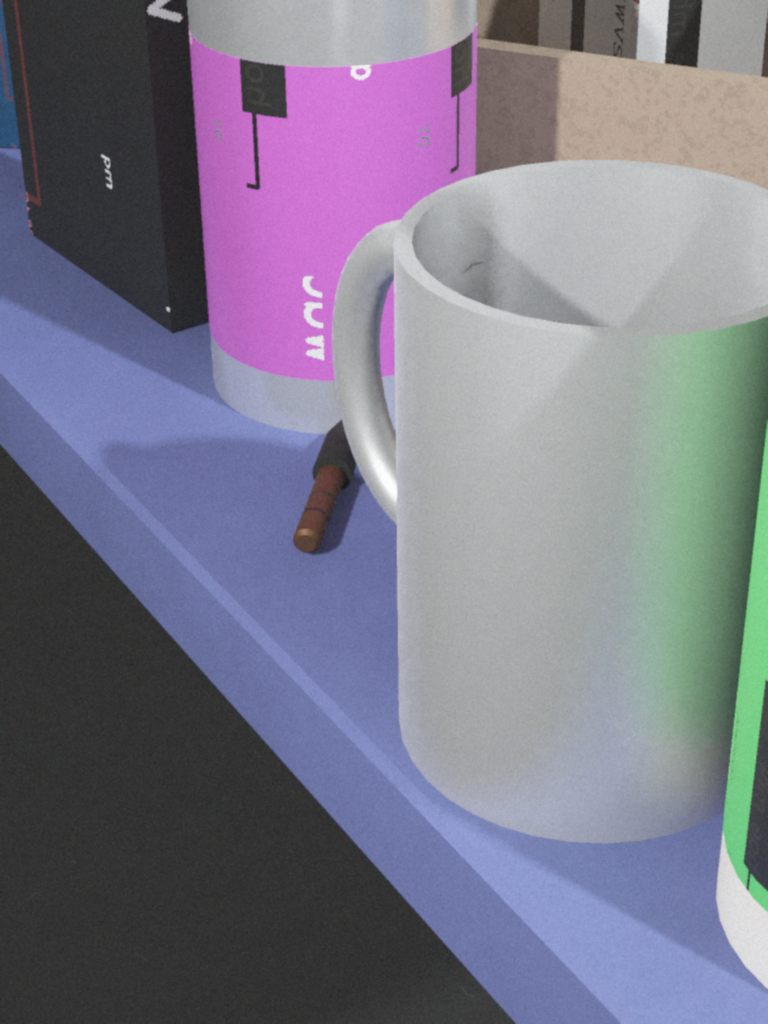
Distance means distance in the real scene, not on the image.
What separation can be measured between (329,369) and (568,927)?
0.177 meters

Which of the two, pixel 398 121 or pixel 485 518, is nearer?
pixel 485 518

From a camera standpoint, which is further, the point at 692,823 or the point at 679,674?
the point at 692,823

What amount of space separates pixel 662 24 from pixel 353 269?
20.2cm

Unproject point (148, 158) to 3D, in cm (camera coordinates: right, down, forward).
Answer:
(-6.2, -9.2, 48.1)

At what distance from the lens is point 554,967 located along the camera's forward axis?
31.0 centimetres

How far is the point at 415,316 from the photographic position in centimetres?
29.7

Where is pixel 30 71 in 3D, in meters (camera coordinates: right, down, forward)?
(-0.101, -0.126, 0.524)

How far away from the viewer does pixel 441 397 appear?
11.69 inches

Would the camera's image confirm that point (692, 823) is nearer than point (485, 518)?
No

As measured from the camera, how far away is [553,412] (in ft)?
0.933

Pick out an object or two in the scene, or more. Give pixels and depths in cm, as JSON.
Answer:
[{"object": "mug", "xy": [567, 483], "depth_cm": 29.0}]

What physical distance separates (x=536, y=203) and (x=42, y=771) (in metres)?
1.394

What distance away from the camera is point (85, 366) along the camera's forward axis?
0.489 meters

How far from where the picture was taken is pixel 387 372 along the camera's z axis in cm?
44.9

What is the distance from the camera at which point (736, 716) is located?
0.295 meters

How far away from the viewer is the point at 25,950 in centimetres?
147.0

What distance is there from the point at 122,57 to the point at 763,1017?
0.298 m
